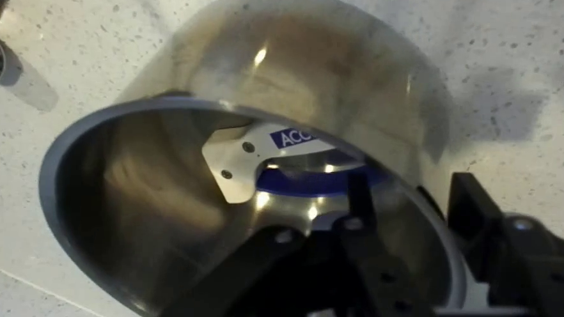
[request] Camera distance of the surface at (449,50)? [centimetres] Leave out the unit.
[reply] 21.7
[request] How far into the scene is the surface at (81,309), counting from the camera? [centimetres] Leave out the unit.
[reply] 53.3
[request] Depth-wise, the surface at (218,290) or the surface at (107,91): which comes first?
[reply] surface at (218,290)
